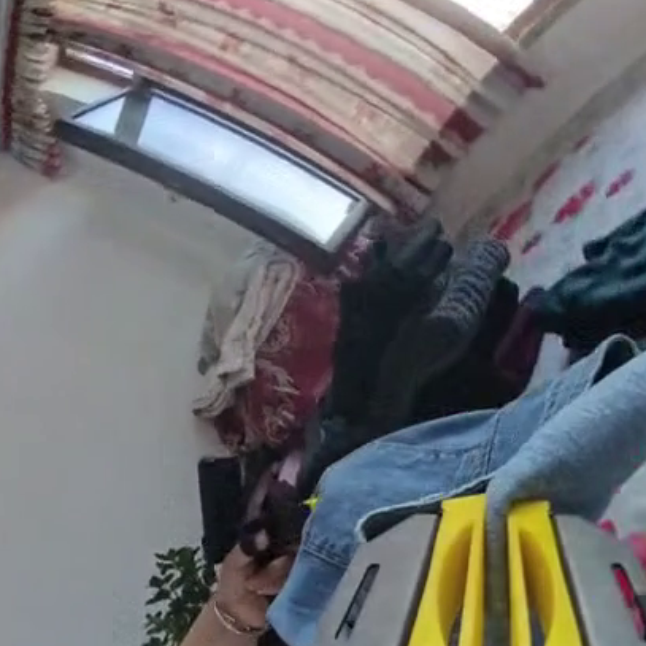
Measured from the camera, is the spot at (278, 273) farther than the spot at (635, 245)? Yes or no?
Yes.

From the viewpoint of this shot, is the spot at (257, 176) under 5m away? Yes or no?
Yes.

Give me the direct distance from the spot at (278, 273) to the spot at (257, 176).
approx 0.62m

Is the spot at (627, 254) or the spot at (564, 157) the nearer one?
The spot at (627, 254) is the nearer one.

What's the camera's distance to the spot at (91, 594)?
1.45m from the camera.

